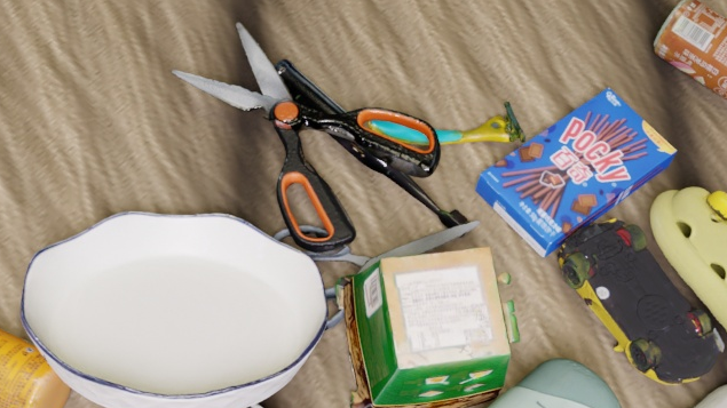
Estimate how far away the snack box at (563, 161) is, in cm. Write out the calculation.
Edges: (505, 220), (644, 120)
True span across the view ≈ 14.4 cm
Apparent span = √((644 - 505)² + (220 - 120)²) = 171 px
Focal length ≈ 1050 px
Distance from the camera = focal length · true span / apparent span = 1050 · 14.4 / 171 = 88.4 cm
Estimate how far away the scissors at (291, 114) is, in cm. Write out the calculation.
Edges: (173, 72), (464, 223)
True span across the view ≈ 26.2 cm
Apparent span = √((464 - 173)² + (223 - 72)²) = 328 px
Distance from the camera = focal length · true span / apparent span = 1050 · 26.2 / 328 = 83.9 cm
